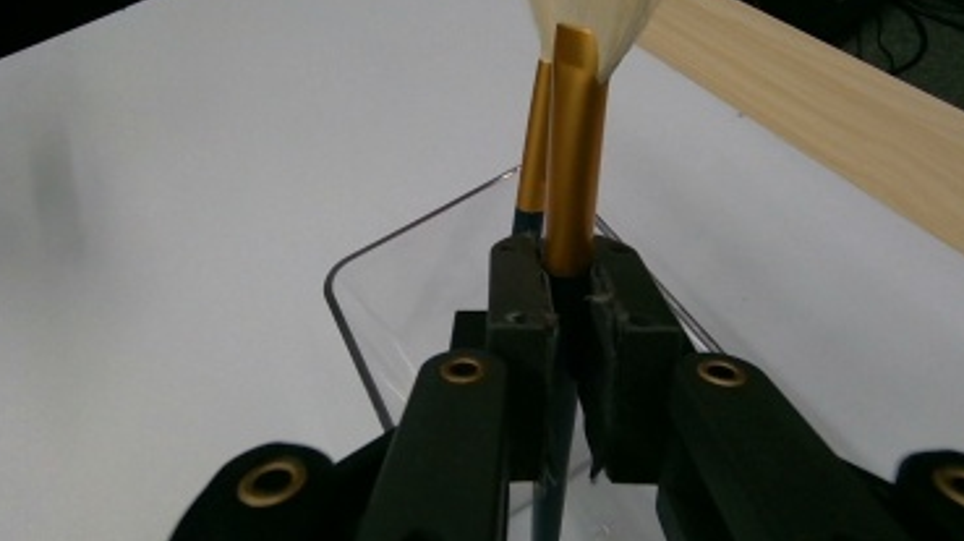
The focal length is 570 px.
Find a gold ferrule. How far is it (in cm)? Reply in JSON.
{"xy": [581, 95], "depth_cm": 8.3}
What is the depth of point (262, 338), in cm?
24.7
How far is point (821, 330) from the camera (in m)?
0.211
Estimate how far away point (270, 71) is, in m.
0.370
